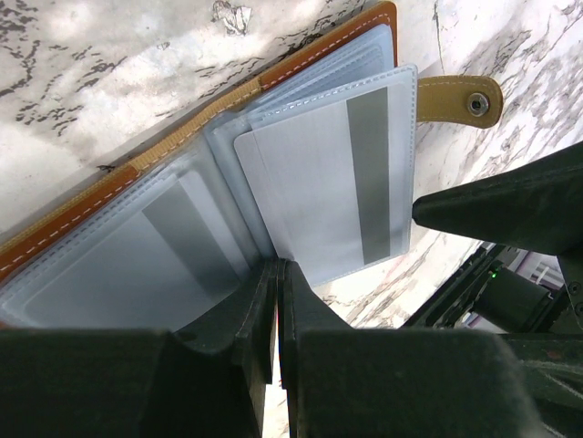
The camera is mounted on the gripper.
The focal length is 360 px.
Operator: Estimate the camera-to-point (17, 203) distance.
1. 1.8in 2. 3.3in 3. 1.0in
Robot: 2
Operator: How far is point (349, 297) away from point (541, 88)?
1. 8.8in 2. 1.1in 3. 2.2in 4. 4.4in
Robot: 1
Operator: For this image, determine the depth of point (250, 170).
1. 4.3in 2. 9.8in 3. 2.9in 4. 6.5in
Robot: 1
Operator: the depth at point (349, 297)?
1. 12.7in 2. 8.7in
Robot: 2
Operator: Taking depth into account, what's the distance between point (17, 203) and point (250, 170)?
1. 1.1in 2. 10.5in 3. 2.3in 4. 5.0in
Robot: 3
